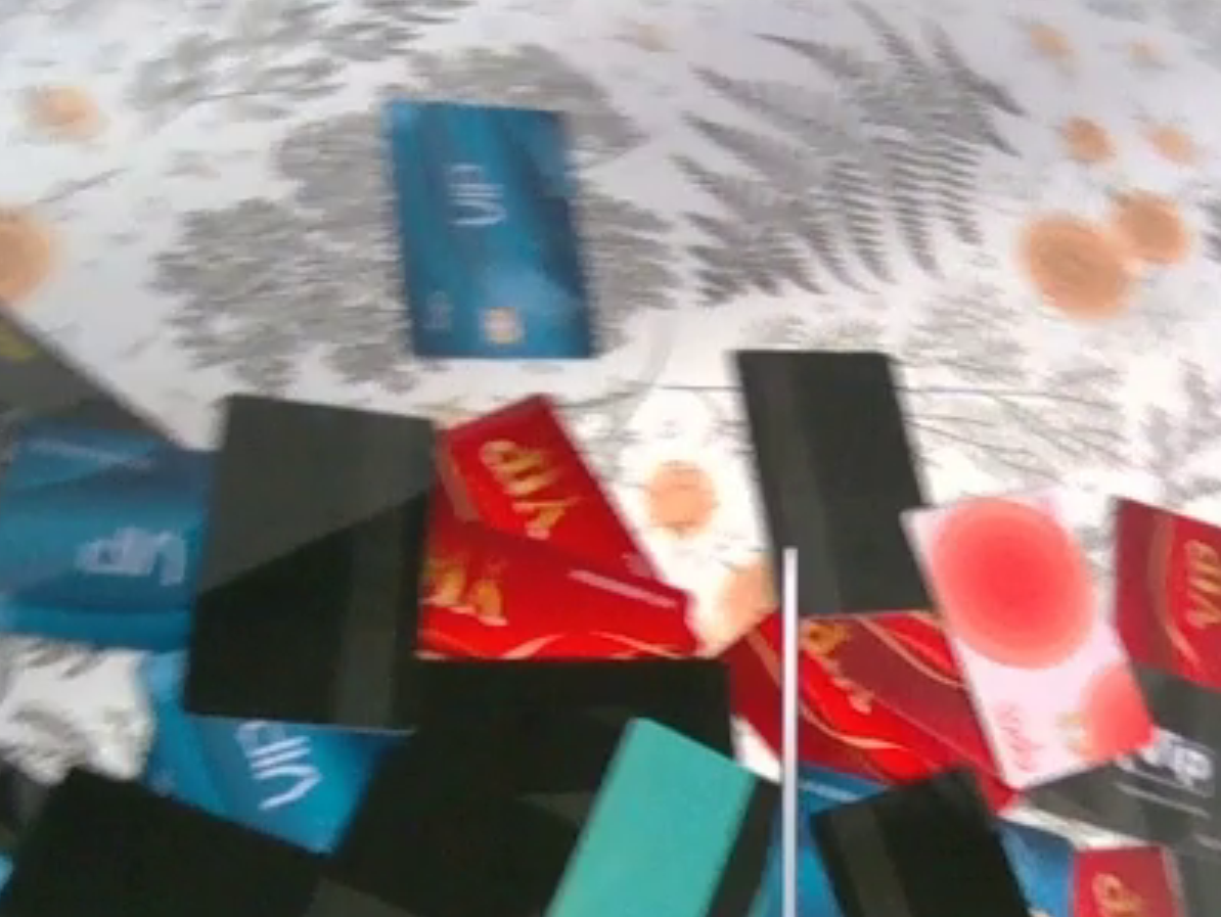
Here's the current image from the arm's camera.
**Question:** If the red card @ 1179,562 were knocked directly away from the blue VIP card @ 486,188, would it slide toward the left or right edge of the picture?
**Answer:** right

**Question:** Which image half, right or left, should the arm drop a lid in so it is on the other side from the red card @ 1179,562?
**Answer:** left

**Question:** If the image were displayed upside down on a monitor, which of the blue VIP card @ 486,188 or the black card @ 820,397 would a viewer see further down the screen?
**Answer:** the blue VIP card

**Question:** Were this image turned on its side clockwise, would the blue VIP card @ 486,188 be shown below or above the black card @ 820,397?
**Answer:** above

